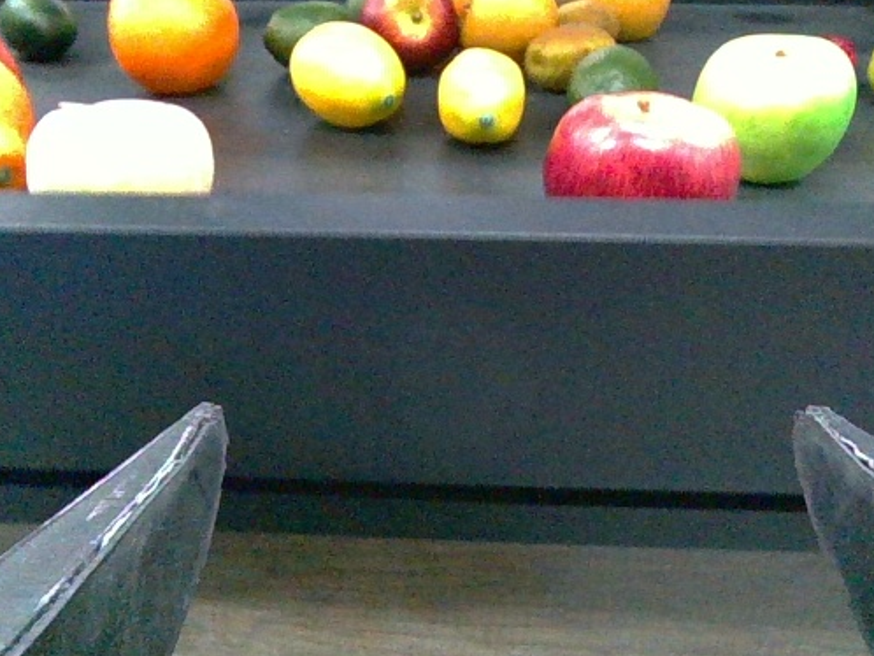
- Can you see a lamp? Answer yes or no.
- no
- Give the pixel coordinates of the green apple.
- (x=776, y=107)
